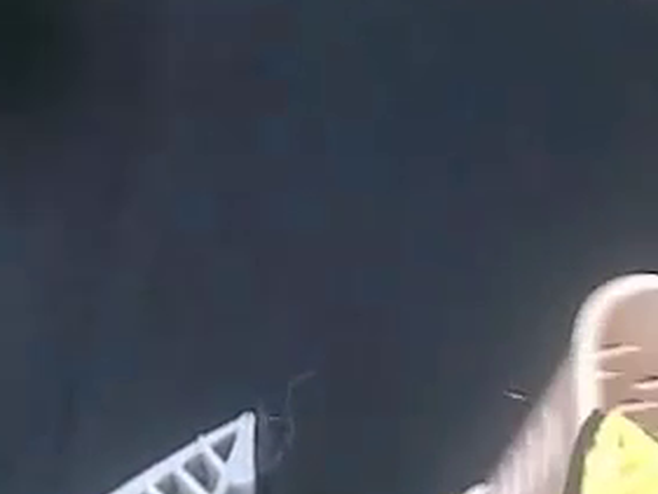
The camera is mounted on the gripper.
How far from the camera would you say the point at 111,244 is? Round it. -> I'd say 14 inches.
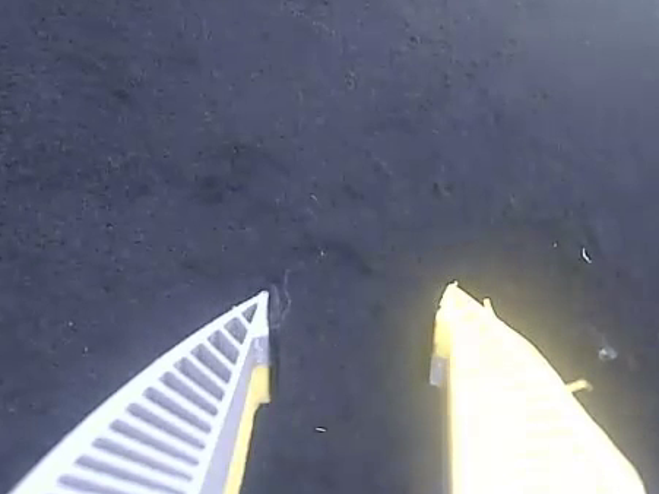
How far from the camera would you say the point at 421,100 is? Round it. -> I'd say 10 inches.
